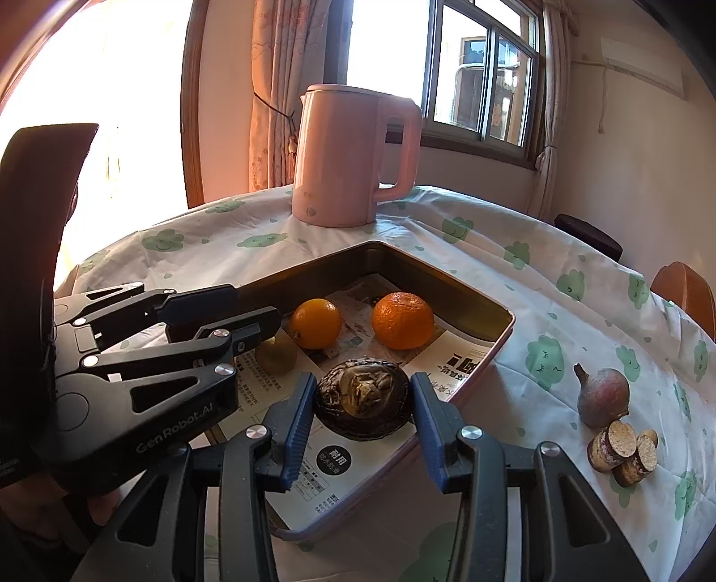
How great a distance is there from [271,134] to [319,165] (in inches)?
24.15

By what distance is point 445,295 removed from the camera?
0.730 ft

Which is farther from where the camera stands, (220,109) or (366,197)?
(220,109)

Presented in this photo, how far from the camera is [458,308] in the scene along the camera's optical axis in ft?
0.71

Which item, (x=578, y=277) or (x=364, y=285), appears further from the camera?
(x=578, y=277)

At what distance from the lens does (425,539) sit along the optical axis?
0.322ft

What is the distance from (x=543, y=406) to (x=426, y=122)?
1473 mm

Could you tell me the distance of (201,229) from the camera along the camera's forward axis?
1.103 ft

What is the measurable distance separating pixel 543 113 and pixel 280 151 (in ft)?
6.73

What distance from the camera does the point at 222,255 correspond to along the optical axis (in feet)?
1.01

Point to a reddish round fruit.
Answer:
(602, 396)

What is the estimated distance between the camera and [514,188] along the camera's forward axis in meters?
1.71

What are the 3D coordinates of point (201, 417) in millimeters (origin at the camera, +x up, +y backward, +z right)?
(-36, -76, -53)

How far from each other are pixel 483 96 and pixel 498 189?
679 millimetres

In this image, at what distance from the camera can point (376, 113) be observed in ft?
1.01

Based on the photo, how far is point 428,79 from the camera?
3.364 ft

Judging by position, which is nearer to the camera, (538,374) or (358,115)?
(538,374)

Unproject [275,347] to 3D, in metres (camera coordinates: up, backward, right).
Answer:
(-0.025, -0.172, -0.056)
